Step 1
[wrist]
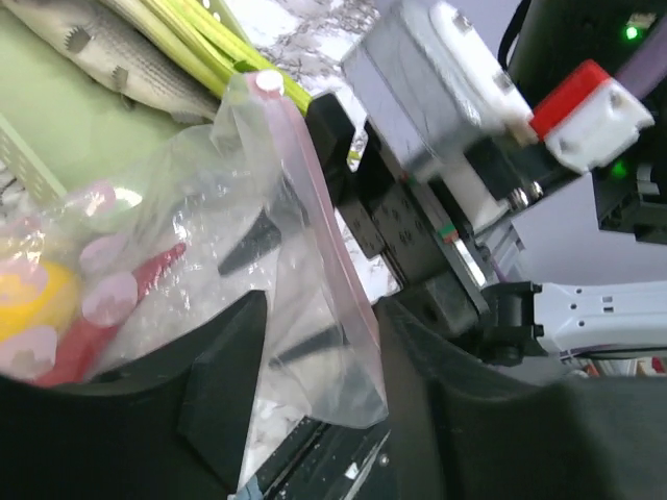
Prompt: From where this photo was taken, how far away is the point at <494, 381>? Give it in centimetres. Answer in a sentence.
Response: The point at <494, 381> lies at roughly 7.2 centimetres from the camera.

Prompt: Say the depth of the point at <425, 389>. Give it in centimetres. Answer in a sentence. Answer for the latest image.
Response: The range from the camera to the point at <425, 389> is 7.0 centimetres.

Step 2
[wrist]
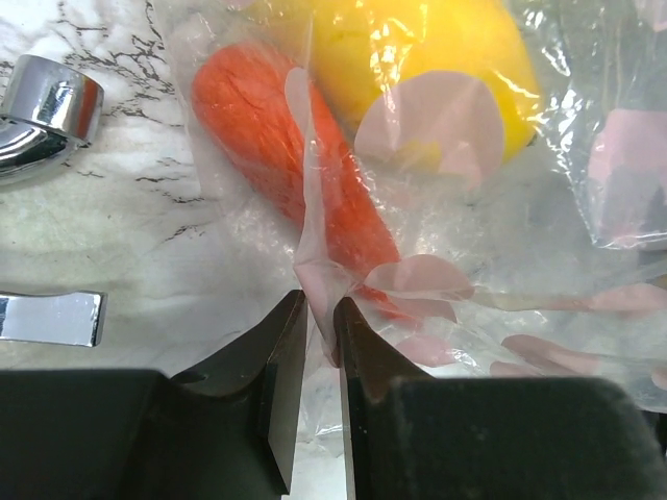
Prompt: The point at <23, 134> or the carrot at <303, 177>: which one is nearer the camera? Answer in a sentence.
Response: Between the point at <23, 134> and the carrot at <303, 177>, the one more in the foreground is the point at <23, 134>.

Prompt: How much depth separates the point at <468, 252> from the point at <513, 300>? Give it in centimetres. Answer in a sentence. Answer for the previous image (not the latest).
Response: Compared with the point at <468, 252>, the point at <513, 300> is farther from the lens by 28.7 centimetres.

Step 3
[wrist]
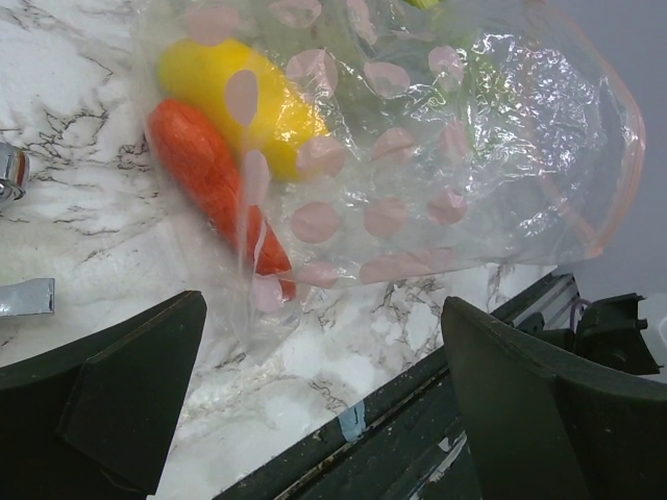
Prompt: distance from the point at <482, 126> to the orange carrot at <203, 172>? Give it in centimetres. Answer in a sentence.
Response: Going straight from the point at <482, 126> to the orange carrot at <203, 172> covers 16.1 centimetres.

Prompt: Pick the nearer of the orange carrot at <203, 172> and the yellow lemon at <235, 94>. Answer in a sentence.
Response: The orange carrot at <203, 172> and the yellow lemon at <235, 94> differ in depth, and the closer of them is the yellow lemon.

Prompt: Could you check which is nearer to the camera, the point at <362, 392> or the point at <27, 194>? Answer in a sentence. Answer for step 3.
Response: Between the point at <362, 392> and the point at <27, 194>, the one that comes first in depth is the point at <27, 194>.

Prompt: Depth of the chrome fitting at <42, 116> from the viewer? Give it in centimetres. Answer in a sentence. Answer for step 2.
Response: From where the picture was taken, the chrome fitting at <42, 116> is about 10.8 centimetres away.

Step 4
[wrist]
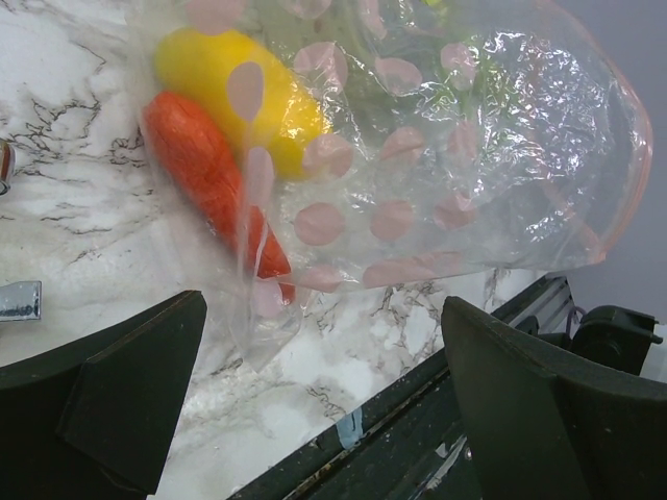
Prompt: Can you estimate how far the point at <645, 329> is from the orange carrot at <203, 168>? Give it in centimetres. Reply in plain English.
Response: Straight-line distance, the orange carrot at <203, 168> to the point at <645, 329>: 45.9 centimetres.

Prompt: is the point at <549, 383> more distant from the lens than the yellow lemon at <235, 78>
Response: No.

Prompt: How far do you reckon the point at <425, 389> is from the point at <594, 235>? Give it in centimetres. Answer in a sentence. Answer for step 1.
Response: From the point at <425, 389> to the point at <594, 235> it is 72.5 centimetres.

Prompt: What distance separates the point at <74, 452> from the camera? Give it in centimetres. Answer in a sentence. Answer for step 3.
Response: The depth at the point at <74, 452> is 7.7 centimetres.

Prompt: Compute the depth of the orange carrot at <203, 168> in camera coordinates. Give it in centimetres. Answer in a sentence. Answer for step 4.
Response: From where the picture was taken, the orange carrot at <203, 168> is about 21.6 centimetres away.

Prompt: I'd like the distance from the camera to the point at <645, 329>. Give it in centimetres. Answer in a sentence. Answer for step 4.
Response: Measured from the camera, the point at <645, 329> is 41.9 centimetres away.

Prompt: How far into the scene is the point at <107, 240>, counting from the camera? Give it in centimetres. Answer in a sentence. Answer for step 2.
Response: The point at <107, 240> appears at a camera distance of 13.9 centimetres.

